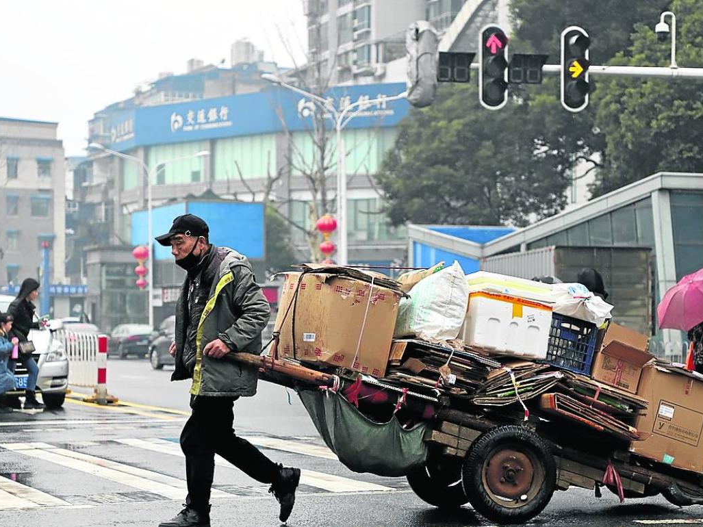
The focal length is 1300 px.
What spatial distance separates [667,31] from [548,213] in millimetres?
28965

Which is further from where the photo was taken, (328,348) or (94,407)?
(94,407)

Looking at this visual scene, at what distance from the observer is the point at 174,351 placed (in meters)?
7.92

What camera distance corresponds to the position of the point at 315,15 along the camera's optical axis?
60333mm

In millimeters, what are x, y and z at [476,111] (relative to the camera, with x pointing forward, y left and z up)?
(49874, -4787, 5826)

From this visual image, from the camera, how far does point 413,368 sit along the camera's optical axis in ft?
26.4

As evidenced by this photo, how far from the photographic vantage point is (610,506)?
879cm

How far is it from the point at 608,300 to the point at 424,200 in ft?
80.1

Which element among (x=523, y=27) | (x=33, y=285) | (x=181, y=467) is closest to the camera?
(x=181, y=467)

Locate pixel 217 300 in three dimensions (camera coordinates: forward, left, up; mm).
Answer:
(7566, 778, -213)

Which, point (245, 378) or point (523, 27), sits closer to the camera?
point (245, 378)

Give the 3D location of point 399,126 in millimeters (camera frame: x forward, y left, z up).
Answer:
(59216, -2183, 6222)

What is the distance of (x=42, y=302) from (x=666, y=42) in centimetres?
4747

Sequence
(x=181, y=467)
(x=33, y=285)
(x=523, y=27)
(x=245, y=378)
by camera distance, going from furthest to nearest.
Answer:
(x=523, y=27), (x=33, y=285), (x=181, y=467), (x=245, y=378)

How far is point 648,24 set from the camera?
43257 mm

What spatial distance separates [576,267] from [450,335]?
21.7 m

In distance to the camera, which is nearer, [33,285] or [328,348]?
[328,348]

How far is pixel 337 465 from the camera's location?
10.9 m

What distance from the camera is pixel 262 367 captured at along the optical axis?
7.59 meters

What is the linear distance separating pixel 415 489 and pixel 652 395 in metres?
1.68

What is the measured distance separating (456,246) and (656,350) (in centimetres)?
1137

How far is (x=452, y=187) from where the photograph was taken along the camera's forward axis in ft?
166

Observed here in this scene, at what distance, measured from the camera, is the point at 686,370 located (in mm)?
8632
